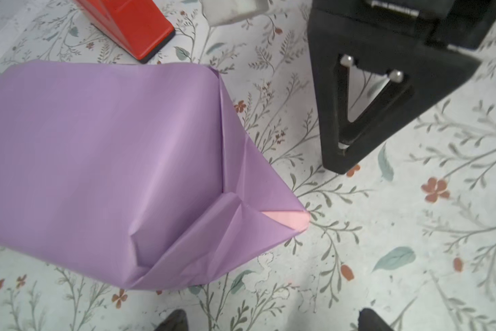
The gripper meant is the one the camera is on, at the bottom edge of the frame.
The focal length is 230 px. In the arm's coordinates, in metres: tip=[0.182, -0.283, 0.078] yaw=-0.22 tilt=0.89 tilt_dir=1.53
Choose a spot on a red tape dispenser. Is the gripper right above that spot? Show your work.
Red tape dispenser: at (124, 14)
Where the gripper would land: (296, 312)
Offset right in the picture ≈ -0.171 m
Offset up in the picture ≈ 0.278 m
Picture right, in the arm's axes = (cos(yaw), sin(yaw)) = (cos(-0.22), sin(-0.22)) = (0.976, -0.218)
Picture up, in the arm's axes = (-sin(yaw), cos(yaw)) = (0.218, 0.976)
Move = offset right * picture right + offset up * picture up = -0.171 * (0.976, -0.218) + 0.278 * (0.218, 0.976) = (-0.106, 0.309) m
Target = tip + move = (0.182, -0.283) + (-0.106, 0.309) = (0.076, 0.026) m
Distance to move = sqrt((-0.106)^2 + 0.309^2) = 0.327 m
Lined up (within 0.02 m)? 0.327 >= 0.02, so no
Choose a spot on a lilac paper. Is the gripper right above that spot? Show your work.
Lilac paper: at (124, 182)
Where the gripper would land: (296, 312)
Offset right in the picture ≈ -0.081 m
Offset up in the picture ≈ 0.065 m
Picture right, in the arm's axes = (cos(yaw), sin(yaw)) = (cos(-0.22), sin(-0.22)) = (0.976, -0.218)
Picture up, in the arm's axes = (-sin(yaw), cos(yaw)) = (0.218, 0.976)
Move = offset right * picture right + offset up * picture up = -0.081 * (0.976, -0.218) + 0.065 * (0.218, 0.976) = (-0.065, 0.081) m
Target = tip + move = (0.182, -0.283) + (-0.065, 0.081) = (0.117, -0.202) m
Distance to move = sqrt((-0.065)^2 + 0.081^2) = 0.104 m
Lined up (within 0.02 m)? 0.104 >= 0.02, so no
